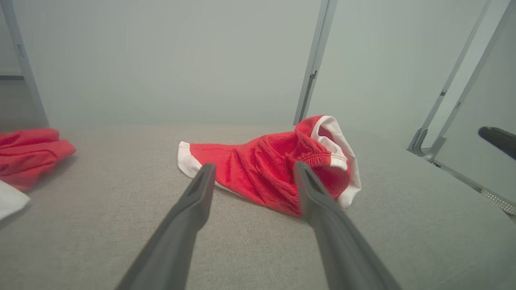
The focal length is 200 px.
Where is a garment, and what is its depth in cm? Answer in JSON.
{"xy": [266, 168], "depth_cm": 28.4}
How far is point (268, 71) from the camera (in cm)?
80.3
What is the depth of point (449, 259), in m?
0.263
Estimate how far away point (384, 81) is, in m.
1.020
